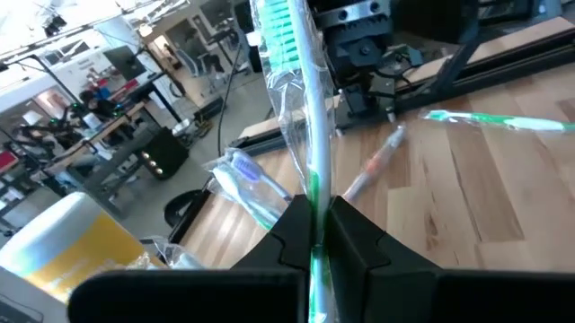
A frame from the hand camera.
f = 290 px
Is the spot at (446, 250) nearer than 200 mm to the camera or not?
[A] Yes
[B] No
B
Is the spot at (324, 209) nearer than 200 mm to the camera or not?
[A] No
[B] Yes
B
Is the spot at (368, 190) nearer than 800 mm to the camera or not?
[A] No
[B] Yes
B
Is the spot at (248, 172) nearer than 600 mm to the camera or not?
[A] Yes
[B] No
A
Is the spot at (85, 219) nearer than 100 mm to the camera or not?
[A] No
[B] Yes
A
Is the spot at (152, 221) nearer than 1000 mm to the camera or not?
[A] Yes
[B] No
B
